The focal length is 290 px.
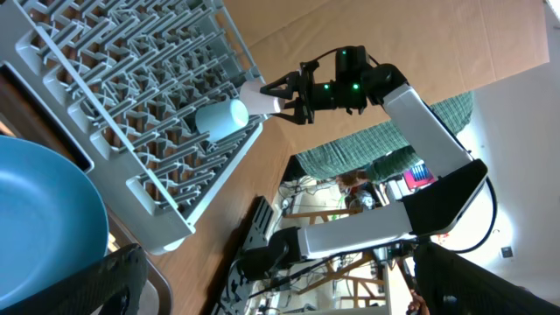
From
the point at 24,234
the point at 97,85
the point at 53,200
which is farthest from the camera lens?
the point at 97,85

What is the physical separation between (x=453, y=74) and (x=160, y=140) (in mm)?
801

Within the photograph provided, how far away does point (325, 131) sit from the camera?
1.000 metres

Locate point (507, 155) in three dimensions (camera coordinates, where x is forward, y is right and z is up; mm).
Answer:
(3610, 2897, 35)

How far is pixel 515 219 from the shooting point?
3.990 metres

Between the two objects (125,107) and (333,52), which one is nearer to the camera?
(125,107)

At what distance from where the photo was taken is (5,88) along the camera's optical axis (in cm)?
33.0

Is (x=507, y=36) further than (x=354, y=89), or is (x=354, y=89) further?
(x=507, y=36)

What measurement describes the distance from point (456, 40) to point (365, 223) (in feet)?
2.026

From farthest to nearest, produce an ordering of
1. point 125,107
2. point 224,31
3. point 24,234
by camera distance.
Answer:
point 224,31 > point 125,107 > point 24,234

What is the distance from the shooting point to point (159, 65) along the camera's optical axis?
562mm

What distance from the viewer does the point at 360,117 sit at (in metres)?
0.946

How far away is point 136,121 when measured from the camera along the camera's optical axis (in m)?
0.484

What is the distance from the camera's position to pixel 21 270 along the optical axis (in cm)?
29.8

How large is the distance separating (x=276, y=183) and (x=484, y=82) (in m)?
0.665

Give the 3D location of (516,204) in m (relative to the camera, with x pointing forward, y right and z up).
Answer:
(3.883, 3.237, -0.640)

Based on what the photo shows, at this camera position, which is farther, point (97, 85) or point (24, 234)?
point (97, 85)

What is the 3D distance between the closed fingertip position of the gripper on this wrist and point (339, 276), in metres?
2.547

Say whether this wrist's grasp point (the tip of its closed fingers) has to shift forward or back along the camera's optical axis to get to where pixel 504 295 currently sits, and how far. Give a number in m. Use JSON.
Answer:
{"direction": "back", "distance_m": 0.035}

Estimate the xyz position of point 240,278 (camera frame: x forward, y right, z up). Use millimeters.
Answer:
(560, -83, -238)

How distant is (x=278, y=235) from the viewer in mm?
544

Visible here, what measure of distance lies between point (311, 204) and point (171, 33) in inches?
96.37

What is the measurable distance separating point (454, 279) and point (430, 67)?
884 millimetres

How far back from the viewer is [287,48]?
877 millimetres

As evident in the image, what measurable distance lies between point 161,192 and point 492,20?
2.888 ft

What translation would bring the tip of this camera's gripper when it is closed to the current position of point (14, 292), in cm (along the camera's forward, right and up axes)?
(19.4, -27.3, -10.4)

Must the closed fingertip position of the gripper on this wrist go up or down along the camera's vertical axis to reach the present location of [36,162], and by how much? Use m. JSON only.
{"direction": "up", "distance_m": 0.029}
